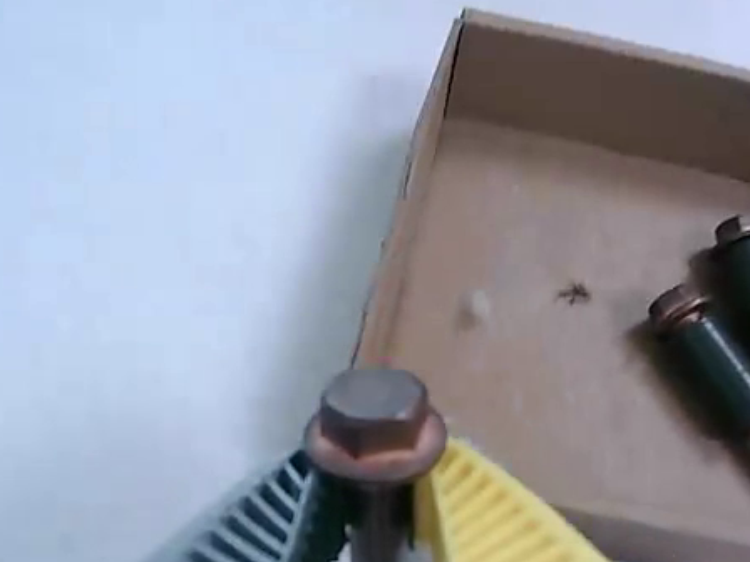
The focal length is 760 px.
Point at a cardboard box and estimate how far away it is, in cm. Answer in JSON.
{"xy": [585, 158], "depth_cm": 30.2}
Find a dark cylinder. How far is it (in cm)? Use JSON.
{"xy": [745, 253], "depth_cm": 27.0}
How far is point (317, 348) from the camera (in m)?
0.263
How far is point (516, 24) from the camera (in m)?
0.267
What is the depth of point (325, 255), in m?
0.285
